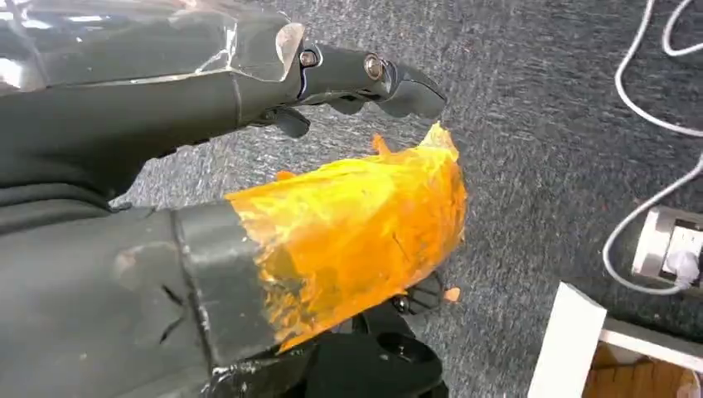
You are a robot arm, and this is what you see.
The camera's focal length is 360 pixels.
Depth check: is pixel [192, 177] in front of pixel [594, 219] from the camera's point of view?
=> No
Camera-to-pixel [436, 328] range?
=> 61.6 centimeters
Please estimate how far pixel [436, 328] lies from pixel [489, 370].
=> 10.4 centimeters
